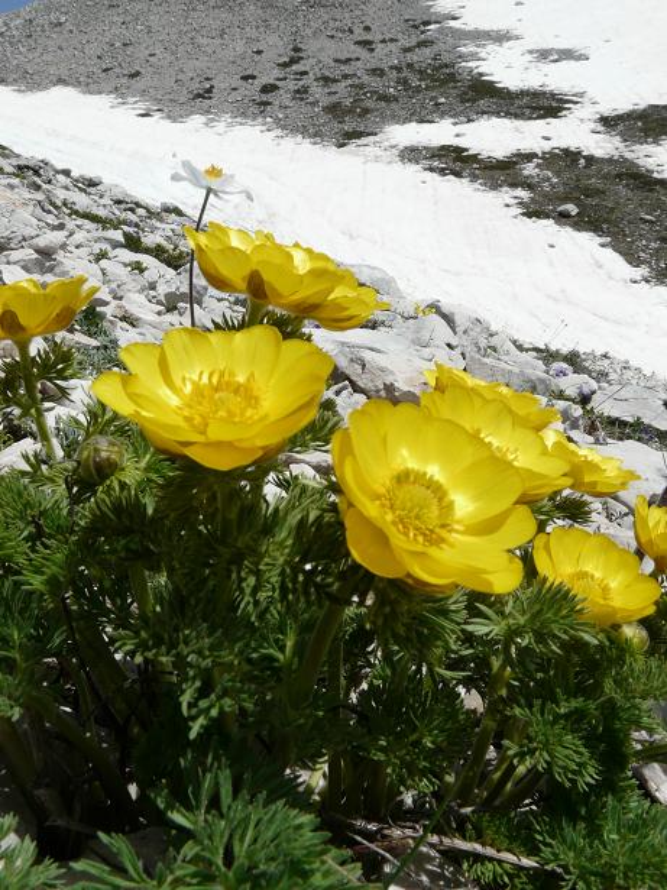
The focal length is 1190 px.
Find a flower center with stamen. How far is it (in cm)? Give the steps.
Position in the image: (220, 400)
Opposite edges: (181, 401), (264, 397)
Size in pixels = √((264 - 181)² + (401 - 397)²) = 83 px
Physical size ≈ 2.0 cm
Distance from the camera = focal length × physical size / size in pixels = 1190 × 2.0 / 83 = 28.7 cm
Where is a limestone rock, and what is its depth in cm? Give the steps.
Position in the image: (510, 374)
Opposite edges: (466, 361), (554, 388)
Size in pixels = √((554 - 466)² + (388 - 361)²) = 92 px
Physical size ≈ 9.1 cm
Distance from the camera = focal length × physical size / size in pixels = 1190 × 9.1 / 92 = 117.7 cm
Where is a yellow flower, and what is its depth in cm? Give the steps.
Position in the image: (217, 391)
Opposite edges: (96, 394), (321, 391)
Size in pixels = √((321 - 96)² + (394 - 391)²) = 225 px
Physical size ≈ 5.4 cm
Distance from the camera = focal length × physical size / size in pixels = 1190 × 5.4 / 225 = 28.6 cm
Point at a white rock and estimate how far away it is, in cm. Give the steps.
Position in the image: (382, 362)
Opposite edges: (314, 340), (459, 365)
Size in pixels = √((459 - 314)² + (365 - 340)²) = 147 px
Physical size ≈ 10.8 cm
Distance from the camera = focal length × physical size / size in pixels = 1190 × 10.8 / 147 = 87.4 cm
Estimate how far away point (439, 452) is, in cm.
28.9
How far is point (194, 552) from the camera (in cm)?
28.2
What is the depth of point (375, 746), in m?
0.327
